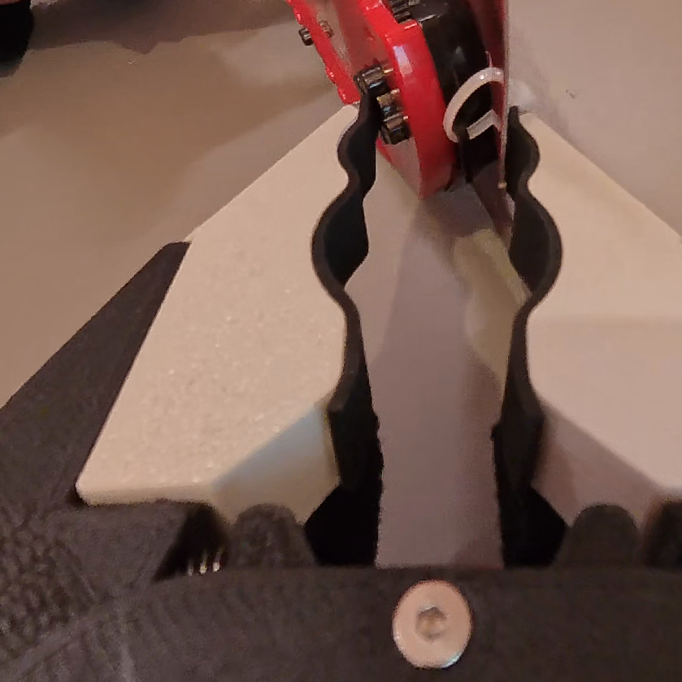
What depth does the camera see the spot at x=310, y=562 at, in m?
Its depth is about 0.064 meters.
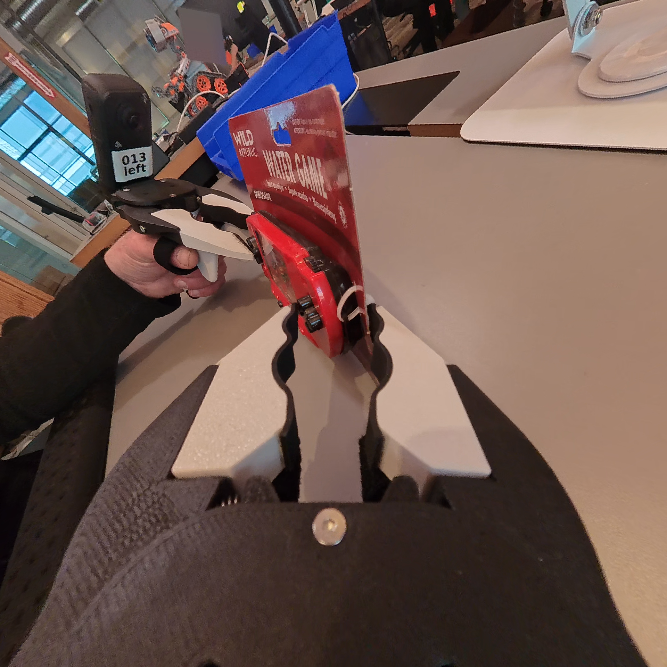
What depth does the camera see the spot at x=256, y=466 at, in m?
Its depth is about 0.065 meters.
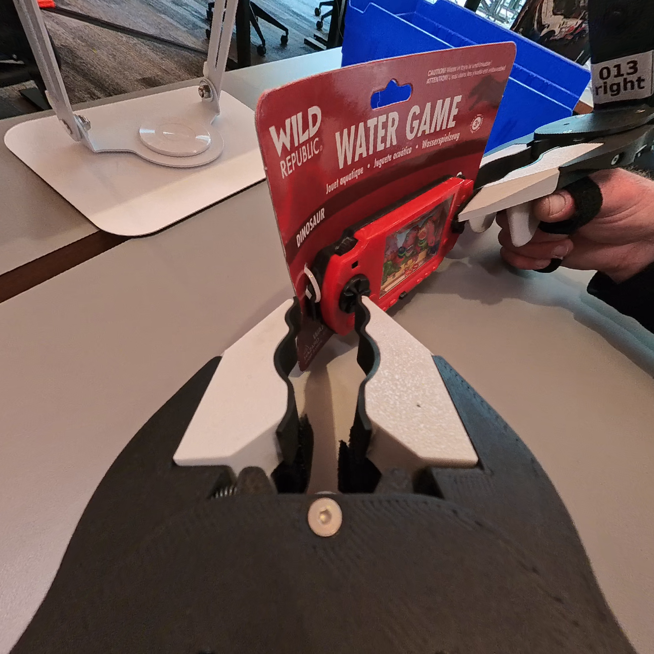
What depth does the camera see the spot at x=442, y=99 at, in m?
Its depth is about 0.144 meters.
